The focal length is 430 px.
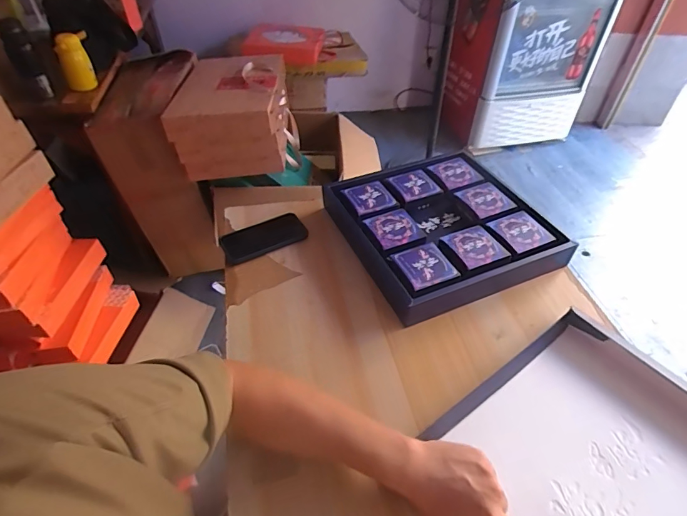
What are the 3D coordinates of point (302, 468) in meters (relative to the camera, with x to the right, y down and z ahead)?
(-0.050, 0.259, 0.524)

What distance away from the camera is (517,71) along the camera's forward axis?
94.40 inches

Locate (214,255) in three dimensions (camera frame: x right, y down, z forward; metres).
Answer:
(-0.518, -0.011, 1.710)

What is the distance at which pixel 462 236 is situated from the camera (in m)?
0.759

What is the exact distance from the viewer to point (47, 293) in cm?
117.7

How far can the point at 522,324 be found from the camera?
2.268 feet

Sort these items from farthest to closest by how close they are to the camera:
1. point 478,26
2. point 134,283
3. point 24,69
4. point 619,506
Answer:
point 478,26 > point 134,283 > point 24,69 > point 619,506

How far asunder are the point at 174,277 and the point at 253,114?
858mm

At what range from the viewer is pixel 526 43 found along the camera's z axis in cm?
229.2

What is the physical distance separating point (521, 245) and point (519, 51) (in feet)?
6.640

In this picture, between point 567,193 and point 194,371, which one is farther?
point 567,193

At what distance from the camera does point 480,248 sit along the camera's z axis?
28.93 inches

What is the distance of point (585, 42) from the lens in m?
2.376

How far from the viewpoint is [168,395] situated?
39.7 cm

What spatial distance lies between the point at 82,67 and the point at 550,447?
145.2 centimetres

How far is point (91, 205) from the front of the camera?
7.446 ft

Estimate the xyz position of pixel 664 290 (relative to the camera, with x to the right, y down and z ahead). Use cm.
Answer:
(147.2, 14.8, 195.3)

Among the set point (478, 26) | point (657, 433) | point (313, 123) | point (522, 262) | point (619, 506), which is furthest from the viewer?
point (478, 26)

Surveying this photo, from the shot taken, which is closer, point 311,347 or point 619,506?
point 619,506

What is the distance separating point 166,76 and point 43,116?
40.6 cm

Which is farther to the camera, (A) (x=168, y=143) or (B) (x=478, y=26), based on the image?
(B) (x=478, y=26)

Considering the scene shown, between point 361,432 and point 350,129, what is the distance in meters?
1.627

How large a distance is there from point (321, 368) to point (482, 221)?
40.4cm
